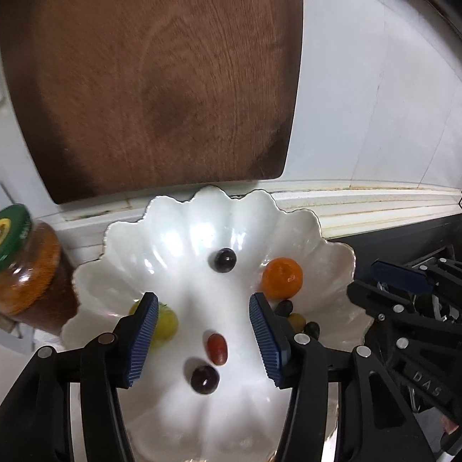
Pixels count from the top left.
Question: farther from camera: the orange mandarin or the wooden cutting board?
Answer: the orange mandarin

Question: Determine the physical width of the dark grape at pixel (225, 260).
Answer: ~2.7cm

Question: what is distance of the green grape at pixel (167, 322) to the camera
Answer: ~18.7cm

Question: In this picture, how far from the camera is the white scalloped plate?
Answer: ~26.6cm

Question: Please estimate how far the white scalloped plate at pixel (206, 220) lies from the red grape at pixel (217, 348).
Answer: ~14.9cm

